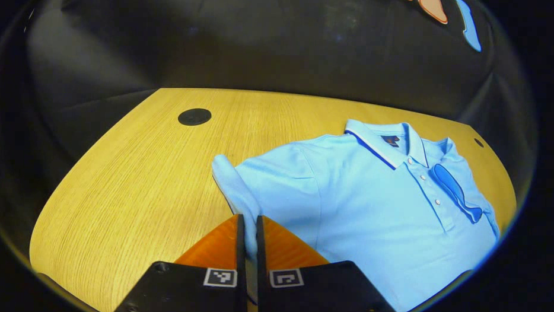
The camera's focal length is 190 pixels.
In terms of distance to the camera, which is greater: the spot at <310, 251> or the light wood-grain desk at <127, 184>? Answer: Looking at the spot at <310, 251> and the light wood-grain desk at <127, 184>, the one further back is the light wood-grain desk at <127, 184>.
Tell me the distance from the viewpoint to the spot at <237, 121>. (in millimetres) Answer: From the lens, the spot at <237, 121> is about 268 millimetres away.
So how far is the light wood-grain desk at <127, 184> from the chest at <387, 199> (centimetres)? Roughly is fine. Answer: Straight-line distance, the light wood-grain desk at <127, 184> to the chest at <387, 199>: 28 centimetres.
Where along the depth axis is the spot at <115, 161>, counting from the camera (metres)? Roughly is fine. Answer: The spot at <115, 161> has a depth from the camera of 0.16 metres.
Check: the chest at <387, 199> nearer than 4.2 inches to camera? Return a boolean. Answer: false
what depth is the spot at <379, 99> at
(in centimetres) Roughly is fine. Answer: The z-distance from the camera to the spot at <379, 99> is 39 centimetres.
